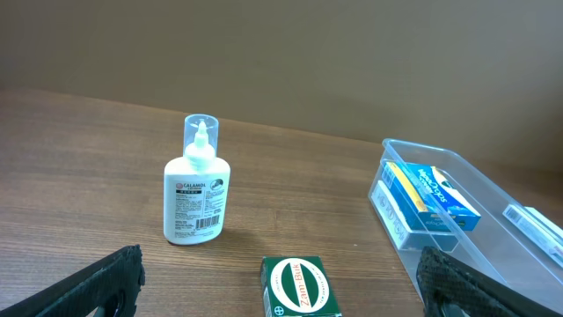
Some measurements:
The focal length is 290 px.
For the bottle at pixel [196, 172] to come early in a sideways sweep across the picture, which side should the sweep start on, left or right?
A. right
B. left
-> B
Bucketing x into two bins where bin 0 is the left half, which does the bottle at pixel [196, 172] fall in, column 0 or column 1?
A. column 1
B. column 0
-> B
